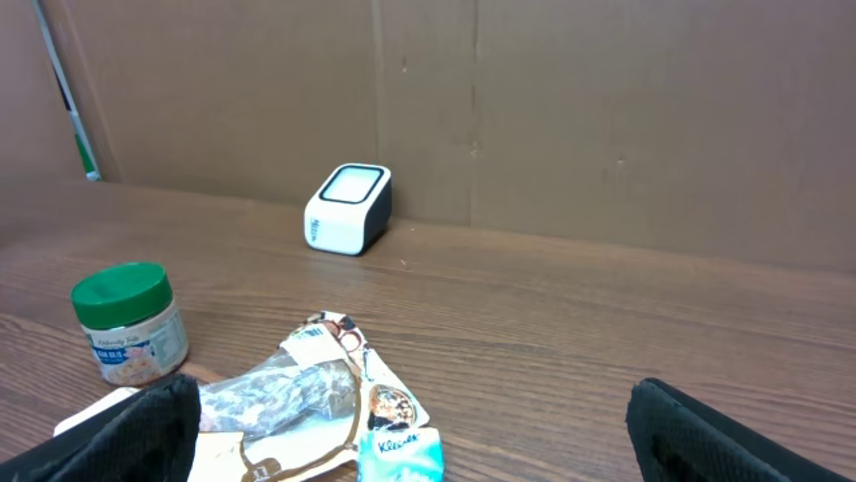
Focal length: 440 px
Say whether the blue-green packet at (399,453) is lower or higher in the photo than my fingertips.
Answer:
lower
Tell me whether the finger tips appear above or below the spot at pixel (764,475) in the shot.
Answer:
above
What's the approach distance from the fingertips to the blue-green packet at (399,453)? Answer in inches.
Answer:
~4.5in
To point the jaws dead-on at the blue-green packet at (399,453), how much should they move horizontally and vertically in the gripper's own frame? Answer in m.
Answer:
left 0.016m and down 0.156m
